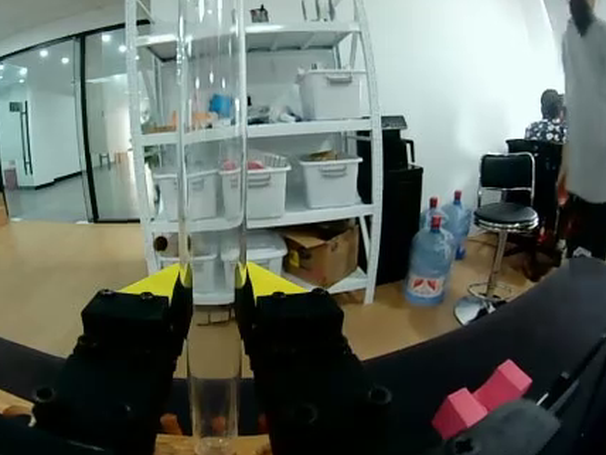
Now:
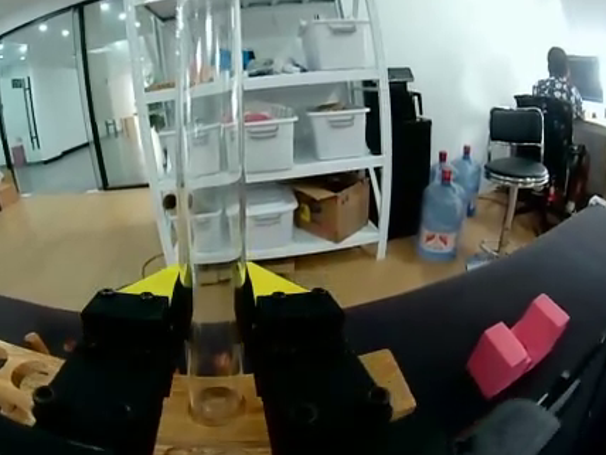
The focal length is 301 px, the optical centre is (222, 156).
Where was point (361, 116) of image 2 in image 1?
[353, 166]
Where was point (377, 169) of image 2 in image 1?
[367, 217]
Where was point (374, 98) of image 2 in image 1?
[367, 147]
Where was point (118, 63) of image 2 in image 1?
[115, 95]
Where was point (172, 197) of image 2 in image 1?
[163, 238]
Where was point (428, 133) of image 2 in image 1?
[419, 181]
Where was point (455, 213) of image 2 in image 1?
[443, 258]
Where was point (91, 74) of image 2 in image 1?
[88, 104]
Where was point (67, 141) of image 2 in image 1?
[60, 168]
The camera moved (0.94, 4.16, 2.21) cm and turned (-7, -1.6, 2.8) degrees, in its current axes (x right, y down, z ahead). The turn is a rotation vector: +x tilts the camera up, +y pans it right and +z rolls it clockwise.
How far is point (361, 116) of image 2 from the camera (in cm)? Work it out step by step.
Match in image 1: (353, 166)
Lens distortion: too large to triangulate
Depth: about 126.6 cm
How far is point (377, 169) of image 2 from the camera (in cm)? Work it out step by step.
Match in image 1: (367, 217)
Lens distortion: too large to triangulate
Depth: about 150.1 cm
